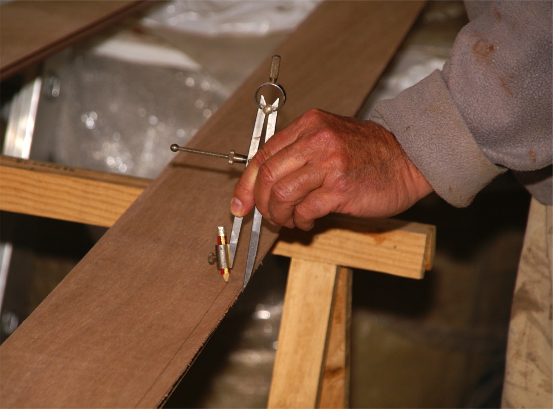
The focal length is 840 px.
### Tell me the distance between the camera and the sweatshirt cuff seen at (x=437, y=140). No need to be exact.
Roughly 566 mm.

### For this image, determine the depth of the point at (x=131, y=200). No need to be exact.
Roughly 621 mm.

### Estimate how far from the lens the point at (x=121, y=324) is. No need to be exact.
Roughly 498 mm.

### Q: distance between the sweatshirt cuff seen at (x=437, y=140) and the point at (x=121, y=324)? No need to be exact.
Roughly 241 mm.

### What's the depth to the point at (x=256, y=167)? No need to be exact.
Roughly 564 mm.

